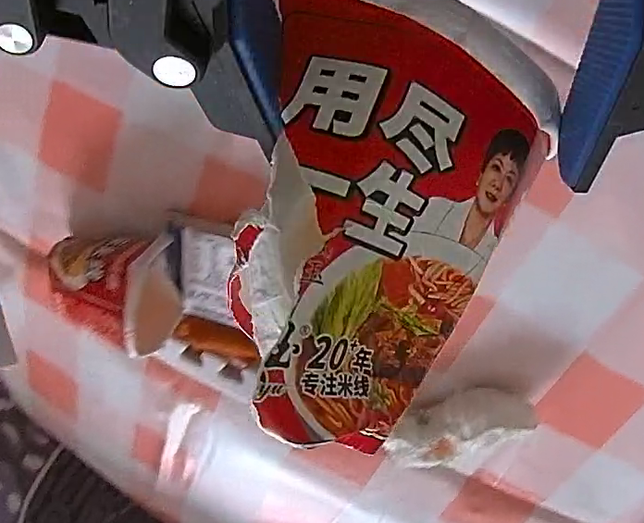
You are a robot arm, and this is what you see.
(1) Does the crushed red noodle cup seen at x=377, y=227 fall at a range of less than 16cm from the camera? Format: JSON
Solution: {"estimate": true}
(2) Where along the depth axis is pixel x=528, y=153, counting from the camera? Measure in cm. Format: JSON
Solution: {"estimate_cm": 10.1}
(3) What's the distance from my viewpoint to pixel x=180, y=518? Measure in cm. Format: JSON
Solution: {"estimate_cm": 47.5}
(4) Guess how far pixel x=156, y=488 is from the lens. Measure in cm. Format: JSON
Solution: {"estimate_cm": 46.0}
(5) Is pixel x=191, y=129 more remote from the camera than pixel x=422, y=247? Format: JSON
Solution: {"estimate": true}
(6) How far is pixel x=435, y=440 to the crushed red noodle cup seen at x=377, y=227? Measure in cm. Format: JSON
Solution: {"estimate_cm": 24.3}
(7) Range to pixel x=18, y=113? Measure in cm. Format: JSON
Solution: {"estimate_cm": 31.9}
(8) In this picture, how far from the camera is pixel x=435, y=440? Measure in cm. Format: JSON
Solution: {"estimate_cm": 30.8}
